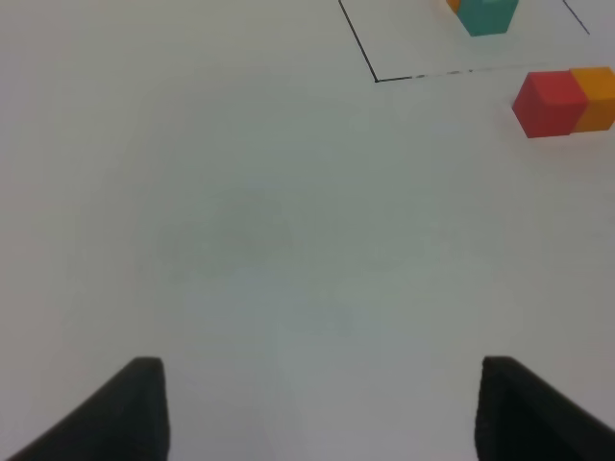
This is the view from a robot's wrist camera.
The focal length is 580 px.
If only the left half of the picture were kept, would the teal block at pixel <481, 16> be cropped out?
yes
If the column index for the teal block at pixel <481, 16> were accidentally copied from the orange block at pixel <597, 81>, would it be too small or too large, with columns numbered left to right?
too large
